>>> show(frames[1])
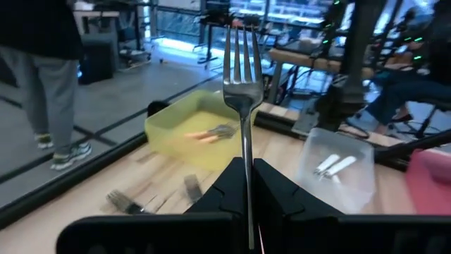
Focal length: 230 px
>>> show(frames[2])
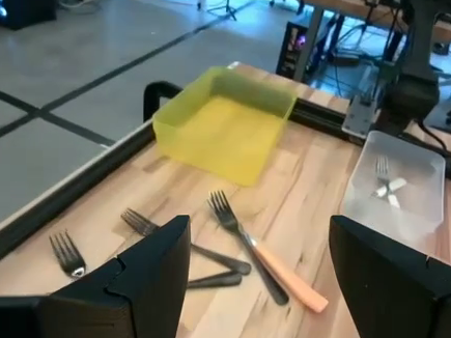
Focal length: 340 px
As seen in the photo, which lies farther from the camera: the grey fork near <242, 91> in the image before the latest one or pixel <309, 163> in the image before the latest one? Pixel <309, 163> in the image before the latest one
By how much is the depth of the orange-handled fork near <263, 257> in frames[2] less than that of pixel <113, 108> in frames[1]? 79.6in
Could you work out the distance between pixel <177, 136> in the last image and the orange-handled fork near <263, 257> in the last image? Approximately 8.7in
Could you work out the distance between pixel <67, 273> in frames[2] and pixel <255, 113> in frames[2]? Approximately 18.0in
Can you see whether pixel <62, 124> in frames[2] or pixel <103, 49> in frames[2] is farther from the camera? Pixel <103, 49> in frames[2]
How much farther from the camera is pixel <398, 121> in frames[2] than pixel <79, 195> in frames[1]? 9.3in
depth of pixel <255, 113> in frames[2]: Approximately 27.1in
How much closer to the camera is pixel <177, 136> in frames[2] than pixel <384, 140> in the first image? 4.8in
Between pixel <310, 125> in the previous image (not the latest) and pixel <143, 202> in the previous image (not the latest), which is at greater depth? Pixel <310, 125> in the previous image (not the latest)
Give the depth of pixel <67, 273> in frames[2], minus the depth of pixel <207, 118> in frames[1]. -10.9in
